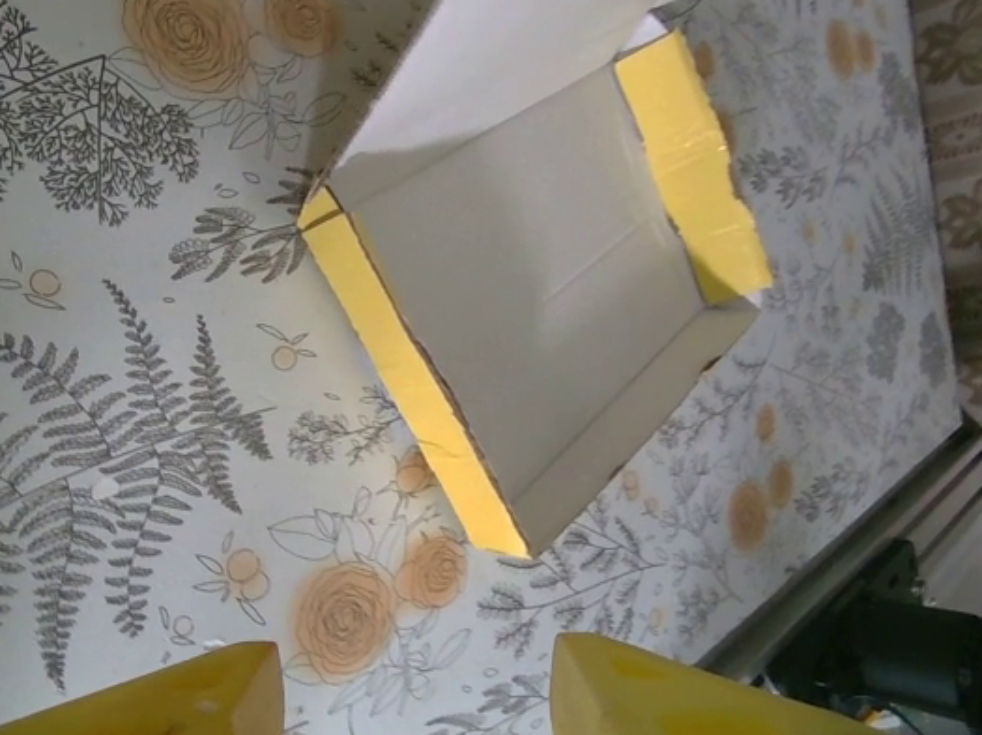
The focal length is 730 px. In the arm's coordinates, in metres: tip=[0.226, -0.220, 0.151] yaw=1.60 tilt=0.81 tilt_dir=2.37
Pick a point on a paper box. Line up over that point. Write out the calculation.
Paper box: pixel (537, 251)
Where the gripper would land: (117, 564)
Gap right in the picture ≈ 0.166 m
Gap up in the picture ≈ 0.116 m
Picture right, in the arm's axes = (cos(yaw), sin(yaw)) = (cos(1.60), sin(1.60)) = (-0.029, 1.000)
Picture up, in the arm's axes = (-sin(yaw), cos(yaw)) = (-1.000, -0.029)
Move = gap right × picture right + gap up × picture up = 0.166 × (-0.029, 1.000) + 0.116 × (-1.000, -0.029) = (-0.121, 0.163) m
Goal = tip + move = (0.226, -0.220) + (-0.121, 0.163) = (0.105, -0.057) m
Distance to move = √((-0.121)² + 0.163²) = 0.203 m
Lined up before the move (within 0.02 m)? 0.203 ≥ 0.02, so no
